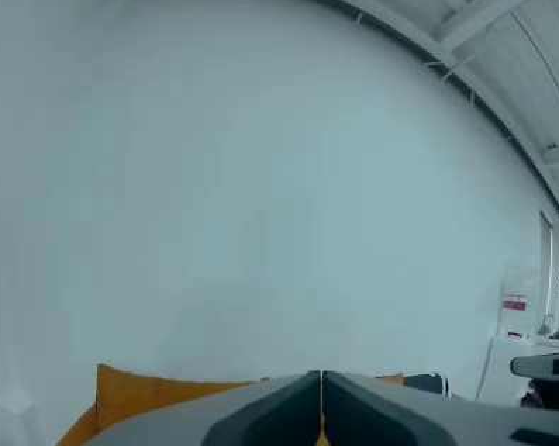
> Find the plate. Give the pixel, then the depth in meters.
plate not found
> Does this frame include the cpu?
no
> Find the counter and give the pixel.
[506, 367]
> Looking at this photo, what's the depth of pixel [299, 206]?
0.760 m
